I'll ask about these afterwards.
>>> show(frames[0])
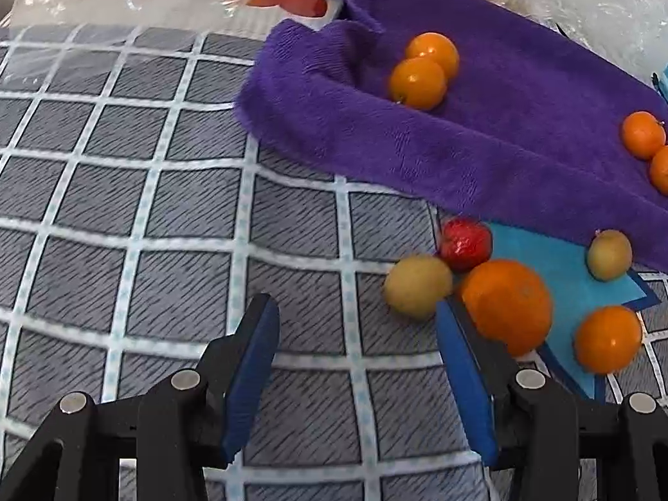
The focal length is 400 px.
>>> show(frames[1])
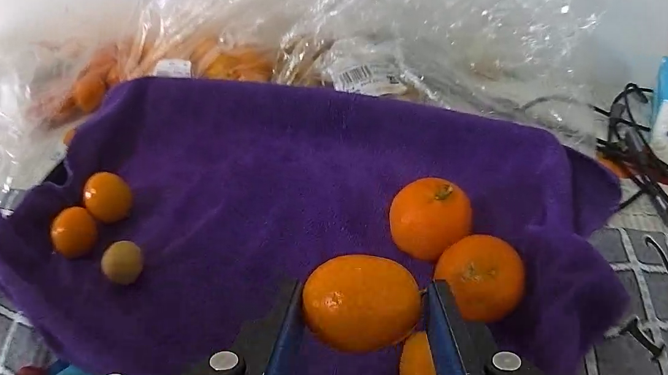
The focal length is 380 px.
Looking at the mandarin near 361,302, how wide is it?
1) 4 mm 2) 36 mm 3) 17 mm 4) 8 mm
2
